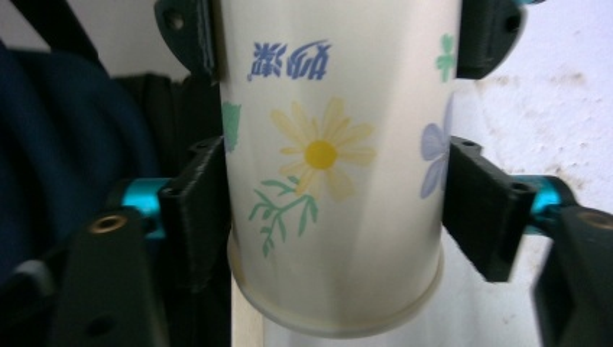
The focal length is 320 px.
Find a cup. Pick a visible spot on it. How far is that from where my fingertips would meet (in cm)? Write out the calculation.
Where the fingertips would meet: pixel (331, 191), depth ≈ 11.2 cm
Cup: pixel (326, 109), depth ≈ 6.8 cm
Forward = object depth − fingertip depth = 6.8 − 11.2 = -4.4 cm
Right of the fingertips ≈ -0.5 cm
Down from the fingertips ≈ -2.0 cm
Total distance = √(forward² + right² + down²) = √((-4.4)² + (-0.5)² + (-2.0)²) = 4.9 cm
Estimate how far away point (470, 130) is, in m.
0.190
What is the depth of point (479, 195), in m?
0.082
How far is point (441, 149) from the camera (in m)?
0.081
